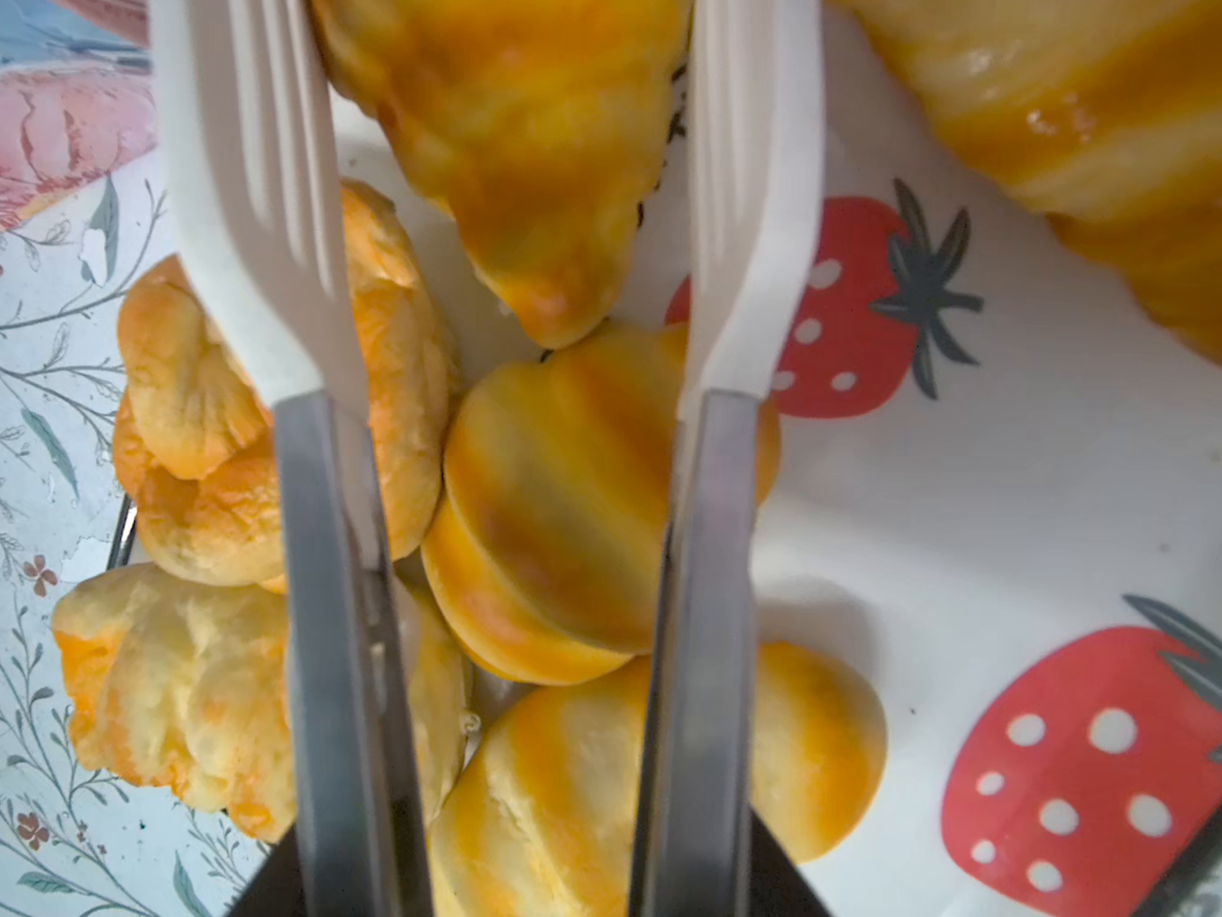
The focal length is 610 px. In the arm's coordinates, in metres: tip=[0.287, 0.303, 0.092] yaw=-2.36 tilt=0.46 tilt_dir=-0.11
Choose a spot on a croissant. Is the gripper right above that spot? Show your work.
Croissant: pixel (504, 75)
Where the gripper would land: (572, 671)
Error right in the image: about -0.007 m
Error up in the image: about 0.104 m
Image right, in the arm's axes = (cos(yaw), sin(yaw)) = (cos(-2.36), sin(-2.36)) = (-0.710, -0.704)
Image up, in the arm's axes = (-sin(yaw), cos(yaw)) = (0.704, -0.710)
Move = error right * image right + error up * image up = -0.007 * (-0.710, -0.704) + 0.104 * (0.704, -0.710) = (0.078, -0.069) m
Target = tip + move = (0.287, 0.303) + (0.078, -0.069) = (0.365, 0.234) m
Length of the move = sqrt(0.078^2 + (-0.069)^2) = 0.104 m
Lined up (within 0.02 m)? 0.104 >= 0.02, so no
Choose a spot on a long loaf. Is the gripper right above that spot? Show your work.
Long loaf: pixel (1170, 142)
Where the gripper would land: (572, 671)
Error right in the image: about 0.092 m
Error up in the image: about 0.091 m
Image right, in the arm's axes = (cos(yaw), sin(yaw)) = (cos(-2.36), sin(-2.36)) = (-0.710, -0.704)
Image up, in the arm's axes = (-sin(yaw), cos(yaw)) = (0.704, -0.710)
Move = error right * image right + error up * image up = 0.092 * (-0.710, -0.704) + 0.091 * (0.704, -0.710) = (-0.001, -0.129) m
Target = tip + move = (0.287, 0.303) + (-0.001, -0.129) = (0.286, 0.174) m
Length of the move = sqrt((-0.001)^2 + (-0.129)^2) = 0.129 m
Lined up (within 0.02 m)? 0.129 >= 0.02, so no
